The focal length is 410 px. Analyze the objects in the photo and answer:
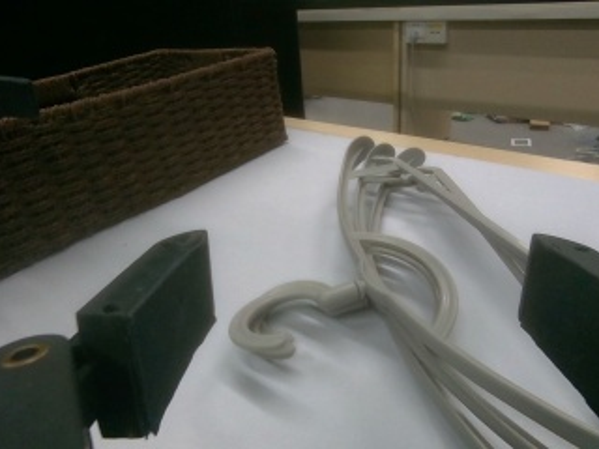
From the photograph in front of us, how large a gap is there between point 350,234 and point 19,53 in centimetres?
92.2

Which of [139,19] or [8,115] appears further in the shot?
[139,19]

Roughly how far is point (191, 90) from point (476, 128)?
2.255 m

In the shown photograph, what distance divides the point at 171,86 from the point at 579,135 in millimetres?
2330

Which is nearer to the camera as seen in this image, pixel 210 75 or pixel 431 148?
pixel 210 75

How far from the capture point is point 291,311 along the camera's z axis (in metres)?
0.285

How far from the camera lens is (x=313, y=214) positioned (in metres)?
0.397

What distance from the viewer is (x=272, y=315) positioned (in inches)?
11.21

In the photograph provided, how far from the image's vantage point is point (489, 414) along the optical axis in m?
0.184

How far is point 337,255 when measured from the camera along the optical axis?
0.335 m

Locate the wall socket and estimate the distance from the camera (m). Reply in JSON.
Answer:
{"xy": [425, 32], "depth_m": 1.576}

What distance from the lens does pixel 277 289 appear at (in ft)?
0.965

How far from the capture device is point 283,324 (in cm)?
27.5

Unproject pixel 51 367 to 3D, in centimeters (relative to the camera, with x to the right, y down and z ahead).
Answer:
(-3.6, 2.1, 6.1)

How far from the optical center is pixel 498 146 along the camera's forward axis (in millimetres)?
2076

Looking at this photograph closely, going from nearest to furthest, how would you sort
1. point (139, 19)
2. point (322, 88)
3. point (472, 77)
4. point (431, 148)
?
point (431, 148) → point (139, 19) → point (472, 77) → point (322, 88)

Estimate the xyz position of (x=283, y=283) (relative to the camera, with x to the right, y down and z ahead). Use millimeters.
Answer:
(-11, 44, 306)

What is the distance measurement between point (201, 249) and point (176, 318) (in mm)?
17
